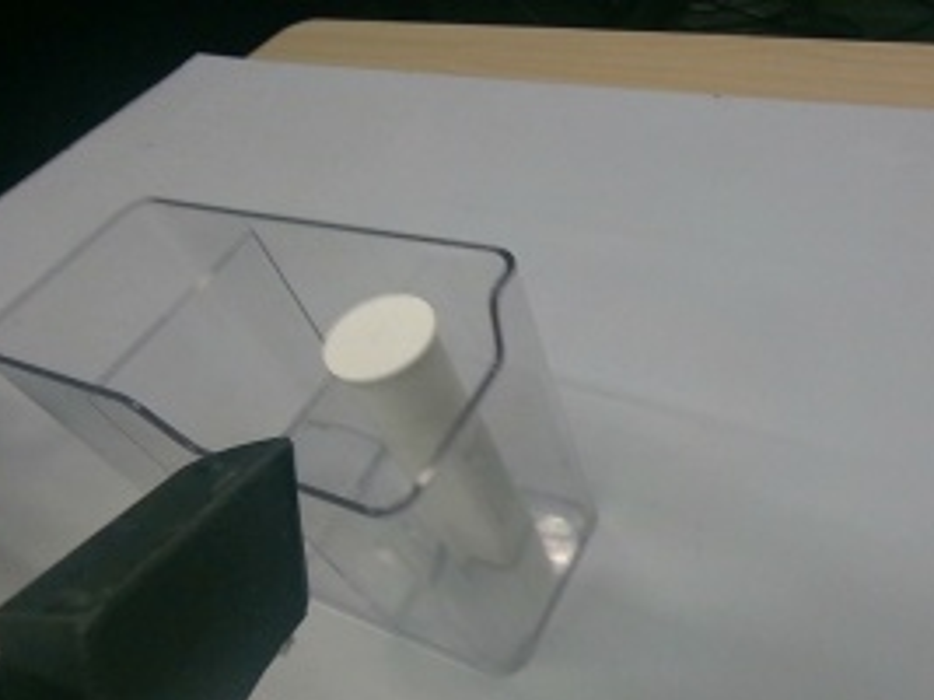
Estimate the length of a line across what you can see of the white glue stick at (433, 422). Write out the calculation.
Real span ≈ 7.2 cm
Edge pixels: (361, 307), (517, 556)
Span in pixels = √((517 - 361)² + (556 - 307)²) = 294 px
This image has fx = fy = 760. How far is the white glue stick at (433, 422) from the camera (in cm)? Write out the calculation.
Distance = focal length × real span / span in pixels = 760 × 7.2 / 294 = 18.6 cm
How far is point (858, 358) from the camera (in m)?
0.257
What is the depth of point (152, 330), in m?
0.193
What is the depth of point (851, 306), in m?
0.273
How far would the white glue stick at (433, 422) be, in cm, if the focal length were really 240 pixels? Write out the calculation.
Distance = focal length × real span / span in pixels = 240 × 7.2 / 294 = 5.9 cm
